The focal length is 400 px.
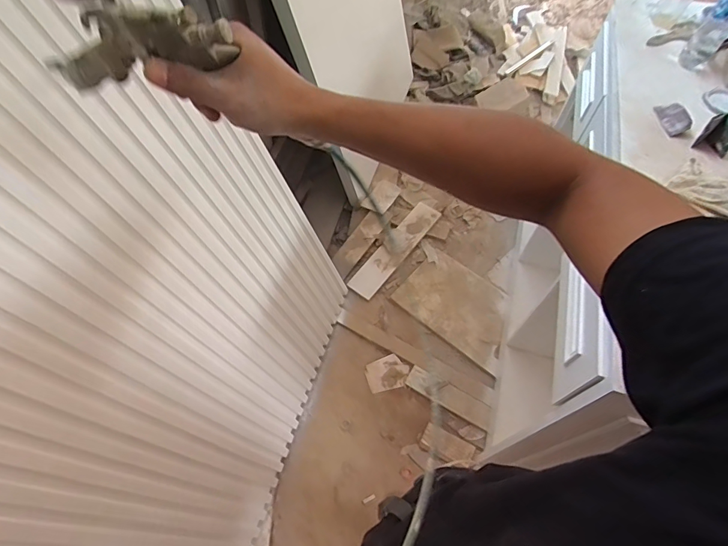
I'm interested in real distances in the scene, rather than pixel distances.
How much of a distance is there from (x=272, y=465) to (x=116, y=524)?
0.583 meters

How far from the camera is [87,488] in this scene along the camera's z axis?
731mm

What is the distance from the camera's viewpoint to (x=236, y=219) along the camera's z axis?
1.068 m

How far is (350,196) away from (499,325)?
2.853 ft

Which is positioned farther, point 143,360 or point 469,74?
point 469,74

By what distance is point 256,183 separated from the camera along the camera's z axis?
3.741 ft

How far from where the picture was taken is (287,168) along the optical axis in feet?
5.881

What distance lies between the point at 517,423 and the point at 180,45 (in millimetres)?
1326

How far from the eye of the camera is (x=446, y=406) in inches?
58.17

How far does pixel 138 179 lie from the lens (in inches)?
31.37

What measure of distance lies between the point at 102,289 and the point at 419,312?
1175 millimetres

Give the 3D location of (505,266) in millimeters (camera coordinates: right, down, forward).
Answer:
(643, -31, 1837)

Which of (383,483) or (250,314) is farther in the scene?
(383,483)

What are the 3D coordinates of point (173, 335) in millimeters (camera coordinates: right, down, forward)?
(-419, 138, 887)

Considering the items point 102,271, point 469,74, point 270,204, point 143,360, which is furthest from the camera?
point 469,74

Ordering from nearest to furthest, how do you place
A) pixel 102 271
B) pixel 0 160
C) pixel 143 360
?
pixel 0 160 → pixel 102 271 → pixel 143 360

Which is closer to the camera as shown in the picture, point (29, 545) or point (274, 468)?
point (29, 545)

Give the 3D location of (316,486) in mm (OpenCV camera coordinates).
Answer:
(-161, 723, 1364)

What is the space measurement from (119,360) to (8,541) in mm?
298

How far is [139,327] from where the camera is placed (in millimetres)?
809

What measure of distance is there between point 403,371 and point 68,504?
3.500 ft

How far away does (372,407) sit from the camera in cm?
147.9

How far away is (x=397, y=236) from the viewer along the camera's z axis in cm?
184.0
